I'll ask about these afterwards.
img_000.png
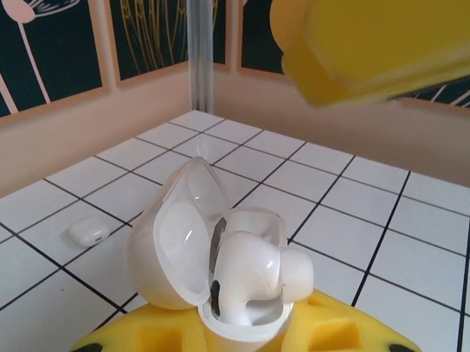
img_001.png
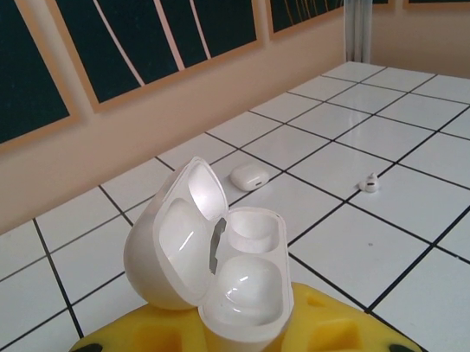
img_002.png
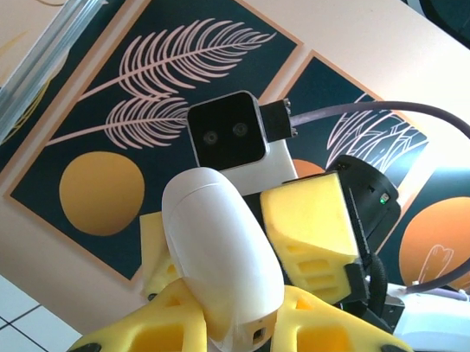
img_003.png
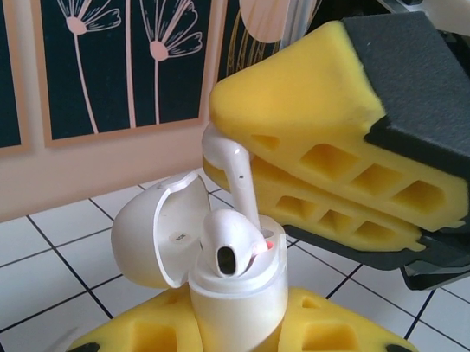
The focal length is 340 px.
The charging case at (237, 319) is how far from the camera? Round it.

About 3 inches

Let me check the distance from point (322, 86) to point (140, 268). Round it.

About 2 inches

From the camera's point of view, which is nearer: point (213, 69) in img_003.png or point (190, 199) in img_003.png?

Point (190, 199) in img_003.png

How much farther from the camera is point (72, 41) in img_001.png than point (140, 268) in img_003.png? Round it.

15 inches

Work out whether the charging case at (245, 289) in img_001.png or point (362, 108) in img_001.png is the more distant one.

Point (362, 108) in img_001.png

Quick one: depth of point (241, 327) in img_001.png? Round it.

About 3 inches

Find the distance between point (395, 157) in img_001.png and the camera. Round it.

About 18 inches

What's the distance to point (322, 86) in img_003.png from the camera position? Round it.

About 3 inches

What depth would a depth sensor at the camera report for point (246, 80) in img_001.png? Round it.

About 25 inches

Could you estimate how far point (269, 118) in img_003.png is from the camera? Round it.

About 3 inches

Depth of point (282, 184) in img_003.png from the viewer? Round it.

About 4 inches

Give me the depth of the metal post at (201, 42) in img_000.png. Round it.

About 31 inches

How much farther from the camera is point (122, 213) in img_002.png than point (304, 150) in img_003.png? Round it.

25 inches

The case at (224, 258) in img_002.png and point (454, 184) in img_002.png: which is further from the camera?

Point (454, 184) in img_002.png

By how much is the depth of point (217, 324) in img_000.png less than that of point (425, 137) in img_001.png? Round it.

16 inches

